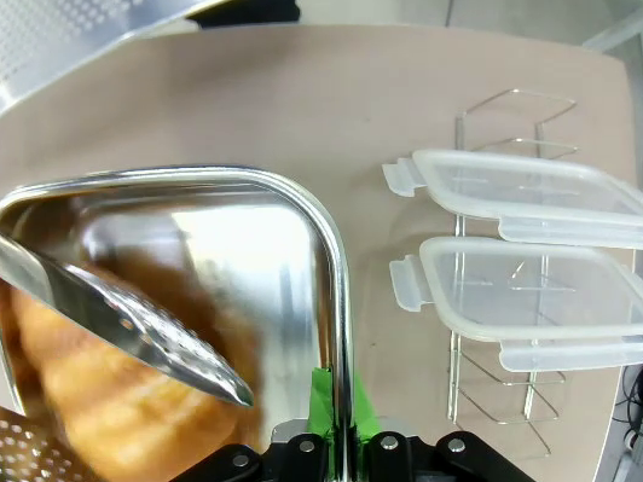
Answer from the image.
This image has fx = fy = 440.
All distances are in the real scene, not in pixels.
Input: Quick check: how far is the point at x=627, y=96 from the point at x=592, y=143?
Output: 8.4 cm
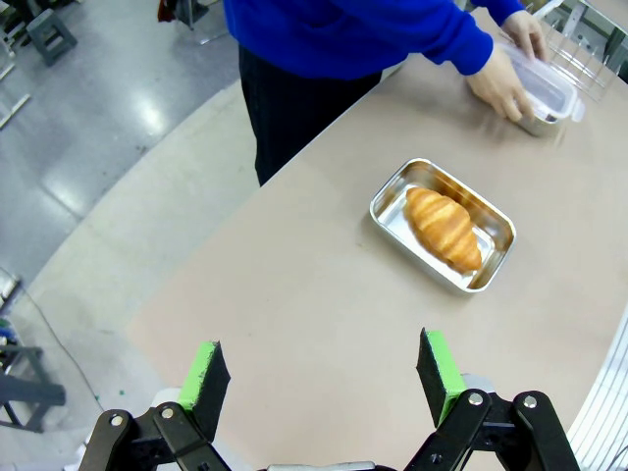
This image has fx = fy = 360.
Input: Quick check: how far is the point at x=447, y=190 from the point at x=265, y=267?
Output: 28.0 cm
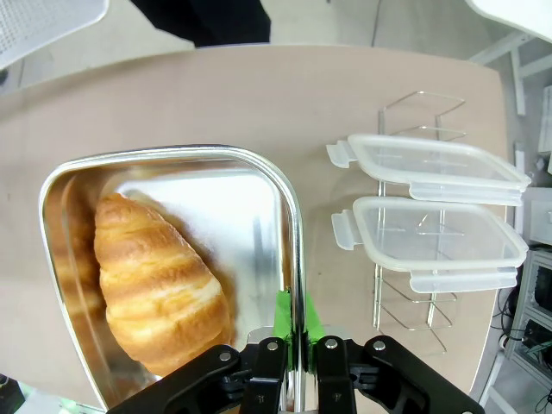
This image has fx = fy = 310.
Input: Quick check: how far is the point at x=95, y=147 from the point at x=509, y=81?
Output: 170.3 cm
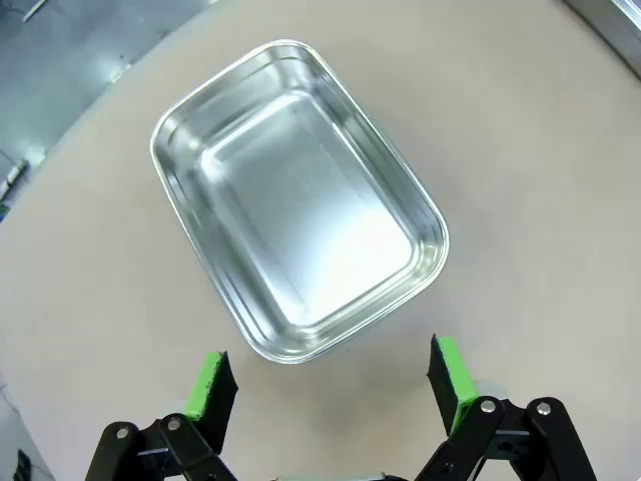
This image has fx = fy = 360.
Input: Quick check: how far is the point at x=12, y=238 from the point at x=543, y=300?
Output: 51.4 cm
